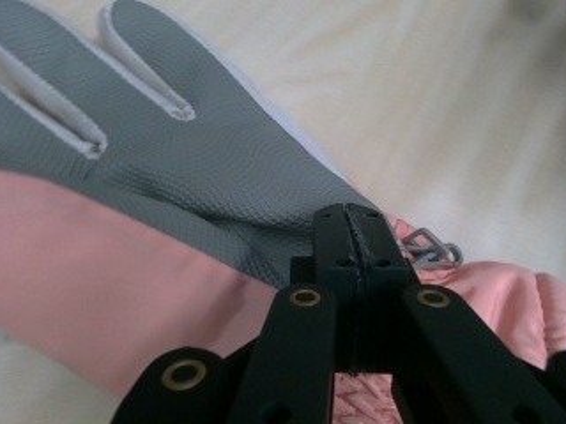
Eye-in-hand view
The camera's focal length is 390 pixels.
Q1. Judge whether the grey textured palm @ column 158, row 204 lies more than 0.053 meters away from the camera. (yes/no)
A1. Yes

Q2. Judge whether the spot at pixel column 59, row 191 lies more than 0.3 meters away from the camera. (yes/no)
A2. No

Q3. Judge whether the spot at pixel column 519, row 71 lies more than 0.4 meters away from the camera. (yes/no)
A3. No

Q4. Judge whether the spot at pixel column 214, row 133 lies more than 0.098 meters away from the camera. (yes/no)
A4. Yes

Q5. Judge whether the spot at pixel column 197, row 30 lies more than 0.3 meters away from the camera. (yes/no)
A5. No

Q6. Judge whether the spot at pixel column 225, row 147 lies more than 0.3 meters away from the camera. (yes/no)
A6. No

